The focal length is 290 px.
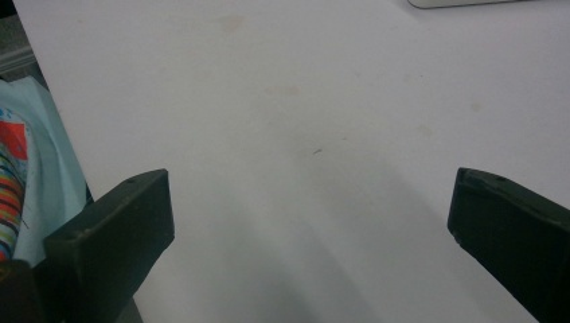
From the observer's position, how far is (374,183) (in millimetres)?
165

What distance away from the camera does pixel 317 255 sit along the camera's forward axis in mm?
147

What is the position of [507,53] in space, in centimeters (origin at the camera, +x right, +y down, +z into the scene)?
(16.5, -8.0, 21.5)

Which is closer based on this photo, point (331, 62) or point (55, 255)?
point (55, 255)

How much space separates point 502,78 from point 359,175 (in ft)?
0.435

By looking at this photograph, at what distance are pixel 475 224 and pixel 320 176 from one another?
91 mm

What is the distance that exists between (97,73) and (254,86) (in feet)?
0.376

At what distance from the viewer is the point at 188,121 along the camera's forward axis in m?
0.187

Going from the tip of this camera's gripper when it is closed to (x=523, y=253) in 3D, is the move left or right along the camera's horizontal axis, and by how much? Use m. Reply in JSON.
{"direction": "right", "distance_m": 0.049}

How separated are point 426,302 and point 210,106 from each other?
164mm

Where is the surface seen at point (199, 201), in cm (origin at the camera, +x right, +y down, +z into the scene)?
(-4.7, 2.2, 16.1)

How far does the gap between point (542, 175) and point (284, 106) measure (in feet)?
0.514

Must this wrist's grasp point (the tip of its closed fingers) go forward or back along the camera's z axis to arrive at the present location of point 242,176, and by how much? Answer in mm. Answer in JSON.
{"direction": "forward", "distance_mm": 55}

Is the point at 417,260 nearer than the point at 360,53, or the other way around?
the point at 417,260

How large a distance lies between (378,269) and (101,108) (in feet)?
0.642

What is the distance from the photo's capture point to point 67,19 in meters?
0.238

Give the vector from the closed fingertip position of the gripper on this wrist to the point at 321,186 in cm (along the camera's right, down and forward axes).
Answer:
(1.2, 0.8, 5.2)

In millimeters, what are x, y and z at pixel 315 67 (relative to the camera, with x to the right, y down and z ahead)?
(22, -66, 209)

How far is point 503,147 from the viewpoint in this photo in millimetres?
176

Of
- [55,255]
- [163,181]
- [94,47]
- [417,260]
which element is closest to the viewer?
[55,255]

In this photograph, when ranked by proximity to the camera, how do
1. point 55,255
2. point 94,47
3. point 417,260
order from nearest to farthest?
point 55,255
point 417,260
point 94,47

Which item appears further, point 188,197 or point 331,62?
point 331,62

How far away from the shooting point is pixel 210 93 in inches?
7.79

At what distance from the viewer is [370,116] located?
0.188 meters

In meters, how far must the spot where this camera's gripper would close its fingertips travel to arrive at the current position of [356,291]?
0.066

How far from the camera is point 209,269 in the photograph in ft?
0.471

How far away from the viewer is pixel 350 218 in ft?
0.509
